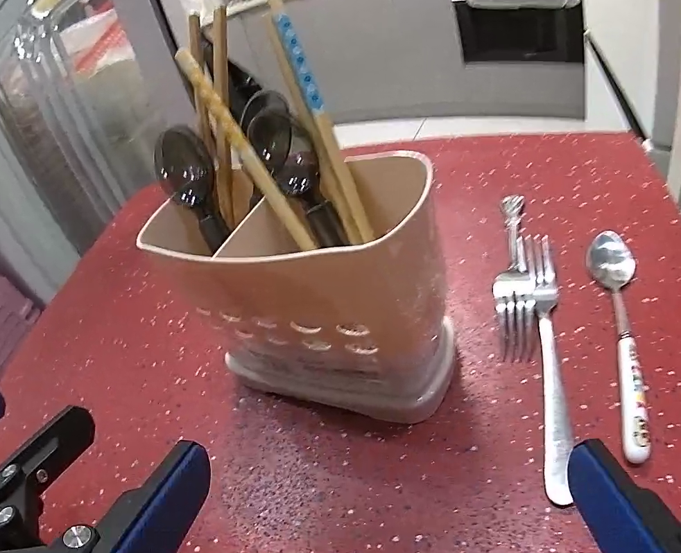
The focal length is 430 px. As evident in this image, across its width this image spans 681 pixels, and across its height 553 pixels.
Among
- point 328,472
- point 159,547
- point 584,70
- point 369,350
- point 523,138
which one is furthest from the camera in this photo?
point 584,70

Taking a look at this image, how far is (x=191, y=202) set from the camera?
0.795ft

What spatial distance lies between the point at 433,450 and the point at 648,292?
0.20m

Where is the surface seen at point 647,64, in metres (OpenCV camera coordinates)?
(0.387, -0.298, 0.402)

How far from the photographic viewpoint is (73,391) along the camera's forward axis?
1.168 feet

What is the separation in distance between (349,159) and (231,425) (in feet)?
0.62

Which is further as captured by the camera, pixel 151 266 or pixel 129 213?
pixel 129 213

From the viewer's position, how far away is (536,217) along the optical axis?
1.127ft

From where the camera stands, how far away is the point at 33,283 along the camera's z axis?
3.761ft

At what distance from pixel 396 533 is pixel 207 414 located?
162 mm

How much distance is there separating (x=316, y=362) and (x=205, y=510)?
123 millimetres

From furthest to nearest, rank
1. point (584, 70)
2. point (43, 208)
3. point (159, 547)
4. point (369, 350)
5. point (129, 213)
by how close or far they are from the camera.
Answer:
point (584, 70)
point (43, 208)
point (129, 213)
point (369, 350)
point (159, 547)

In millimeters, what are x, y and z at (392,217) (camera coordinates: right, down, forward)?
(28, -32, 227)

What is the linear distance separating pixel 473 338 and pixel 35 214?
1.17 metres

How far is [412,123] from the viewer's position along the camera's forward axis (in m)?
1.93

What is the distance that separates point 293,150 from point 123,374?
0.870 ft

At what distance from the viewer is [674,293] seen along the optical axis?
9.44 inches

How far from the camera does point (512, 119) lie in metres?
1.73

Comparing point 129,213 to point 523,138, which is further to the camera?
point 129,213

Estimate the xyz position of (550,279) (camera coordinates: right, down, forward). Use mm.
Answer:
(150, 0, 279)

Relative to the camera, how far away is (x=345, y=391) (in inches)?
9.49

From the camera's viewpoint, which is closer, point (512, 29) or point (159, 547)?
point (159, 547)

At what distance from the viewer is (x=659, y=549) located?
5.0 cm
